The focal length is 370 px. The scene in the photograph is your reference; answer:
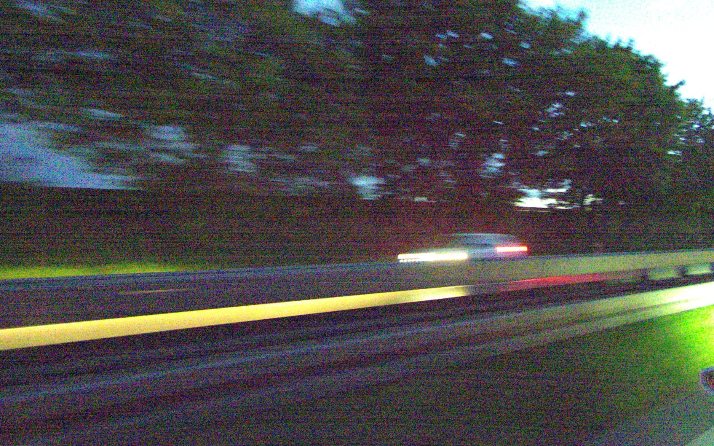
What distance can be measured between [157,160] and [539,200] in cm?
2736

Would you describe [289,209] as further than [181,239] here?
Yes

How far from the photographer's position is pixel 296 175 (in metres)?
17.8

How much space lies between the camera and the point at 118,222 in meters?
14.9

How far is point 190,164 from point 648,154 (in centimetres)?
2983

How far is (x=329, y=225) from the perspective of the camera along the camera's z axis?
18.3 metres

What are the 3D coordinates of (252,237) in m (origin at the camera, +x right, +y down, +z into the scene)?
(-4.57, 0.60, 16.42)

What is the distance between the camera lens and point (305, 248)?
17350 millimetres

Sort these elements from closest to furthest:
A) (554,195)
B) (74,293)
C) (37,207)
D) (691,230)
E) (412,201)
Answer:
(74,293), (37,207), (412,201), (554,195), (691,230)

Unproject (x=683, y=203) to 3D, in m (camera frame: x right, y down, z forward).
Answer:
(34.96, -1.98, 40.15)

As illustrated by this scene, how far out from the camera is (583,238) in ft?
96.5

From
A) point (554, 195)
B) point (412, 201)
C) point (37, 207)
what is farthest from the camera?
point (554, 195)

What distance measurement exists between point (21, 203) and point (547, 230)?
101 feet

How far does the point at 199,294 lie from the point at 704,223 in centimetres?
5625

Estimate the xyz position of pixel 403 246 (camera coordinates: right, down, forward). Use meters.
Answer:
(2.43, 1.18, 19.86)

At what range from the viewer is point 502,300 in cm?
441

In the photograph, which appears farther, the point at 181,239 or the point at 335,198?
the point at 335,198

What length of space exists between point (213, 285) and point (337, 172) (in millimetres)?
8936

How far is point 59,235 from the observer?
523 inches

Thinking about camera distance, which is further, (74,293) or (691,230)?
(691,230)

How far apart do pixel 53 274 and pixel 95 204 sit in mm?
4875

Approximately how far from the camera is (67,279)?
11.8m

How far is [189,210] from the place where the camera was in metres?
14.8
